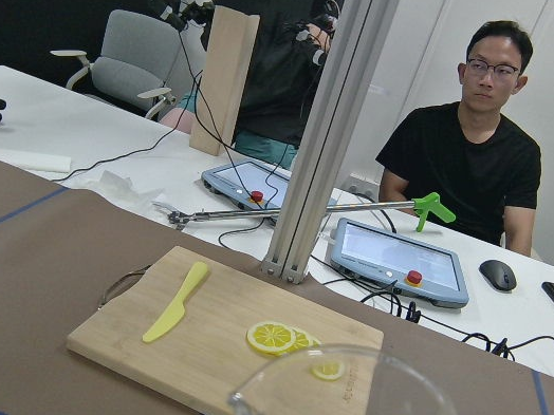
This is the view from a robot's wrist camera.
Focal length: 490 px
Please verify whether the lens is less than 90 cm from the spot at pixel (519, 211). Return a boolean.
False

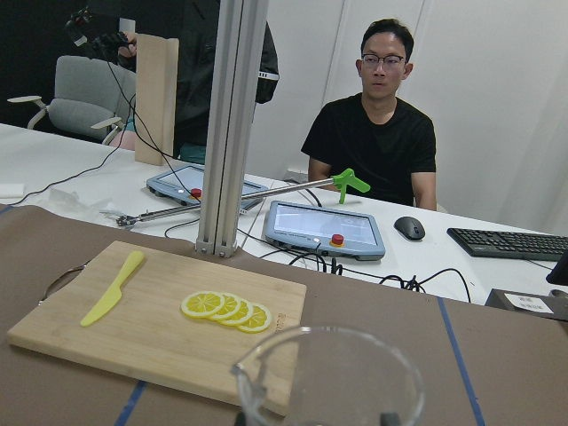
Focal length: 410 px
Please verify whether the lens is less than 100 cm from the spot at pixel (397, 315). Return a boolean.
True

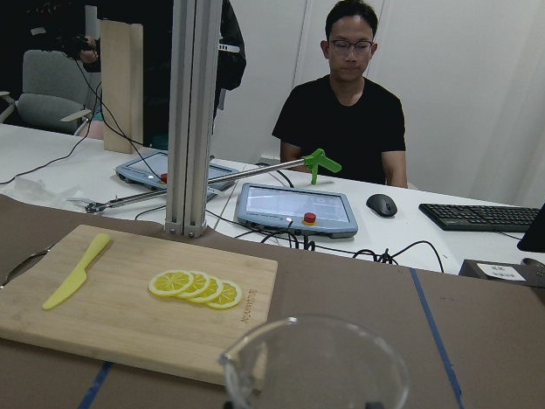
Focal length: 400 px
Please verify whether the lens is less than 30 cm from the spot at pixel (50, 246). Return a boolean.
False

